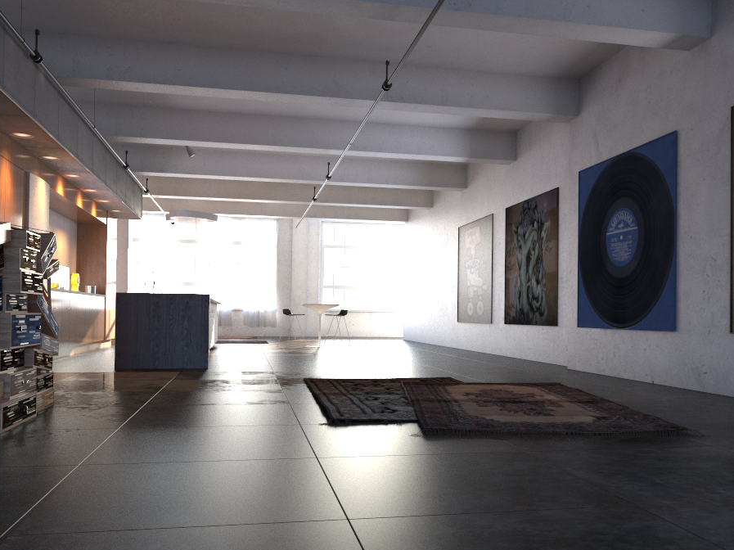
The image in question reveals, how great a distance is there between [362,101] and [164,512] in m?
7.54

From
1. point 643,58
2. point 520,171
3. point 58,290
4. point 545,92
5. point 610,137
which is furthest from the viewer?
point 520,171

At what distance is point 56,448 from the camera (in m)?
3.83

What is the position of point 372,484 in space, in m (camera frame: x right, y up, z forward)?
(0.02, -0.88, 3.01)

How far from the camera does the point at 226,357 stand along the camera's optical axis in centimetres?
1189

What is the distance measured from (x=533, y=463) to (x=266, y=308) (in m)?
20.0

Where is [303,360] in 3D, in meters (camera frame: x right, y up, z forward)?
(-0.98, -1.32, 11.22)

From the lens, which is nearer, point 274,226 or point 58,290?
point 58,290

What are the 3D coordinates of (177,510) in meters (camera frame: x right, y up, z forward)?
(-0.68, -0.85, 2.62)

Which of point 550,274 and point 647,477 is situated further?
point 550,274

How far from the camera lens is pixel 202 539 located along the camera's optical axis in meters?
2.28

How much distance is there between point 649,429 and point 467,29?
5.46 m

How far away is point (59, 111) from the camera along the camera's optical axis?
29.1ft

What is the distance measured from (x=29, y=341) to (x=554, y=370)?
669 centimetres

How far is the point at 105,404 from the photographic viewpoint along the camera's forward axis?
564cm

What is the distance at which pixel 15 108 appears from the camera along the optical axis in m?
7.42

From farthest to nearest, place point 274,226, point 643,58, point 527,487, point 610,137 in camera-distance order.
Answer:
point 274,226 → point 610,137 → point 643,58 → point 527,487

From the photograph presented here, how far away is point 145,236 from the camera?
22663mm

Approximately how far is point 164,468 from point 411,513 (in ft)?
4.33

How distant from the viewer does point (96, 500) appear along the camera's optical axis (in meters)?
2.76

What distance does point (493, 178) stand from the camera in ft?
45.6

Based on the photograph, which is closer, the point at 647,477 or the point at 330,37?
the point at 647,477

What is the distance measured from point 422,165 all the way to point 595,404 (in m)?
10.5
